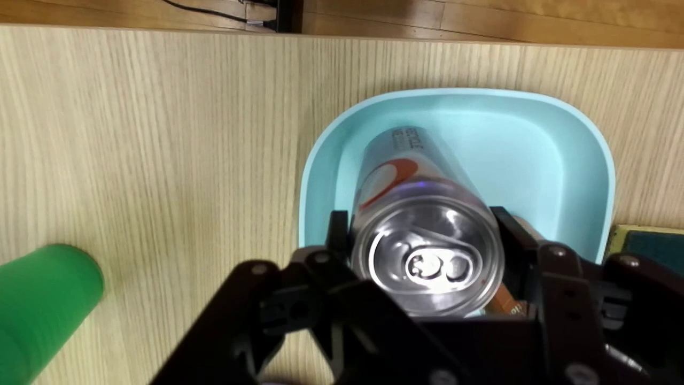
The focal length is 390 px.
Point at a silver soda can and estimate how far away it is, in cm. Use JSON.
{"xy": [428, 249], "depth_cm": 13.8}
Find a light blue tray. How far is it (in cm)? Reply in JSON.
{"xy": [528, 146], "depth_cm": 24.9}
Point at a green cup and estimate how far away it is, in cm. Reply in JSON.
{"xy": [51, 279], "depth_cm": 24.6}
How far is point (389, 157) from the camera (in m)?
0.181
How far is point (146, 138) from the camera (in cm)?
25.7
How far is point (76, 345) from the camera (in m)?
0.310
